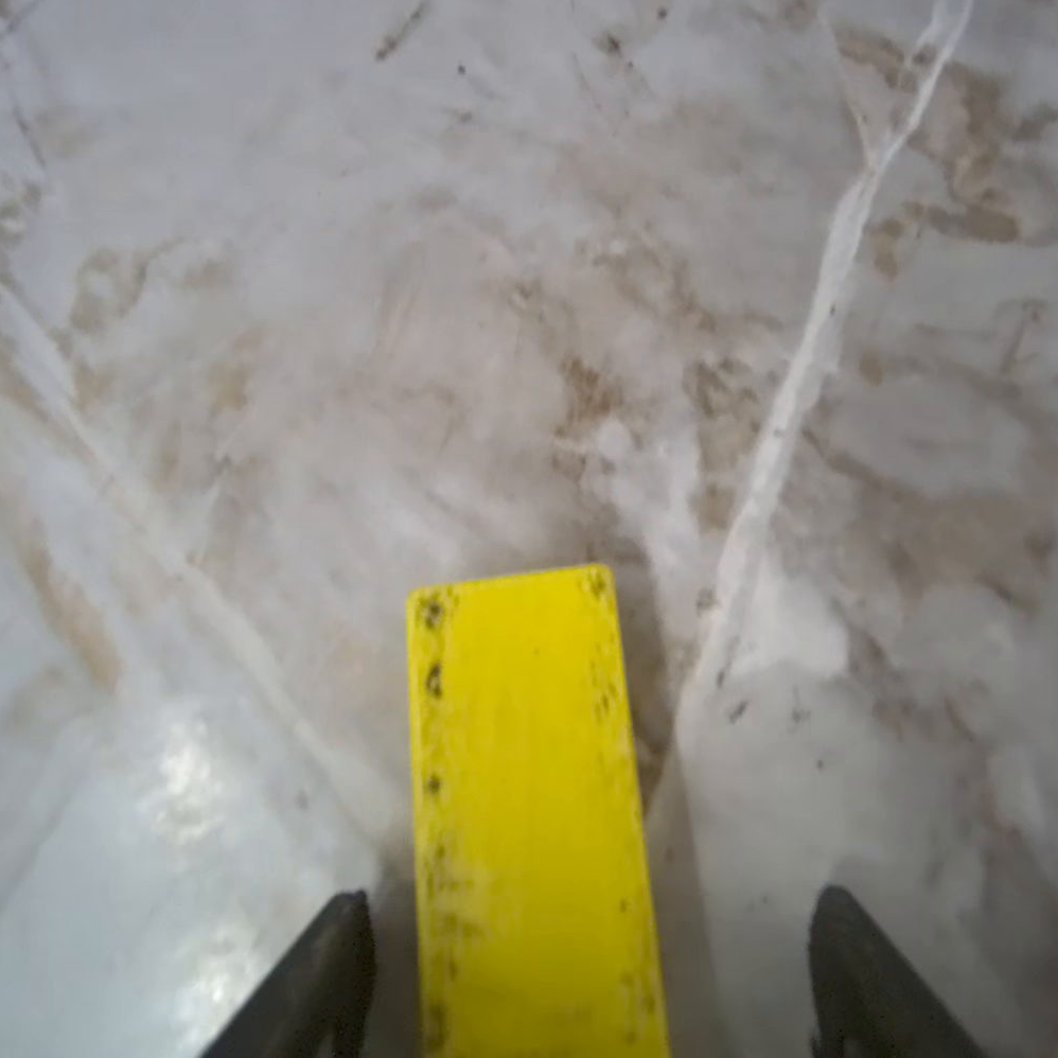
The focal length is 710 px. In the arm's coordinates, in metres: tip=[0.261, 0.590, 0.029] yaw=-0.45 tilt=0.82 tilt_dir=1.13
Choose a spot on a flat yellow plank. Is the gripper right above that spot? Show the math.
Flat yellow plank: pixel (530, 831)
Spot straight below the gripper: (597, 934)
Error right in the image ≈ -0.009 m
Error up in the image ≈ 0.012 m
Image right, in the arm's axes = (cos(yaw), sin(yaw)) = (cos(-0.45), sin(-0.45)) = (0.900, -0.435)
Image up, in the arm's axes = (-sin(yaw), cos(yaw)) = (0.435, 0.900)
Move = error right × image right + error up × image up = -0.009 × (0.900, -0.435) + 0.012 × (0.435, 0.900) = (-0.003, 0.015) m
New position = tip + move = (0.261, 0.590) + (-0.003, 0.015) = (0.258, 0.605) m
Distance to move = √((-0.003)² + 0.015²) = 0.015 m
Lined up (within 0.02 m)? 0.015 < 0.02, so yes
